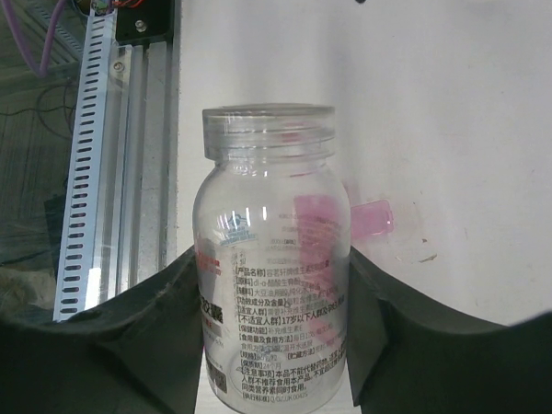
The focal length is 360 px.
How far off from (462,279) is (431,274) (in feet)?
0.081

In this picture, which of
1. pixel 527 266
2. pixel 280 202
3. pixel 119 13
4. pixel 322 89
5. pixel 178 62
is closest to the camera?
pixel 280 202

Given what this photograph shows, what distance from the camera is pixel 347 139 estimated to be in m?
0.352

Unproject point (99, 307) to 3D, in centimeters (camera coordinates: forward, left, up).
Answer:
(8.3, 4.1, -2.3)

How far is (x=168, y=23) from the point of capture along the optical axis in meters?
0.423

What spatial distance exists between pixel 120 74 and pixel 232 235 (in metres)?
0.404

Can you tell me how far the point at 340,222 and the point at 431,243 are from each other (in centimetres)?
24.2

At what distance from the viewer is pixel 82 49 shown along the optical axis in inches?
17.71

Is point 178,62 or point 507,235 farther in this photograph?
point 178,62

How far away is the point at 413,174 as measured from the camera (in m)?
0.333

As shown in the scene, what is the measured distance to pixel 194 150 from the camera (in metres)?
0.375

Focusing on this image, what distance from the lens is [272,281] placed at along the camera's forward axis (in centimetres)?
9.7

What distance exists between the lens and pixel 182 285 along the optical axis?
101 mm

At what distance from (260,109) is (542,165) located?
1.089ft

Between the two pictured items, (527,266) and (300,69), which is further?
(300,69)

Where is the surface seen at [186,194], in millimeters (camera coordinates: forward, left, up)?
(363, 91, 13)

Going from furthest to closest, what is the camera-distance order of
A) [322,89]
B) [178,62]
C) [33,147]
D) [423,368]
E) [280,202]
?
[33,147]
[178,62]
[322,89]
[280,202]
[423,368]

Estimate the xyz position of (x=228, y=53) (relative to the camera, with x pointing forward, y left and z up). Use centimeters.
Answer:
(40.2, 5.3, 17.2)

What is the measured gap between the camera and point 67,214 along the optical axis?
1.252ft

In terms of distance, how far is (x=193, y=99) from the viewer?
1.286ft

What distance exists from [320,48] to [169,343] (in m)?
0.369

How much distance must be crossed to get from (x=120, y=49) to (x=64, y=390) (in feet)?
1.532

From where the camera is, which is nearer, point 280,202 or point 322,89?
point 280,202
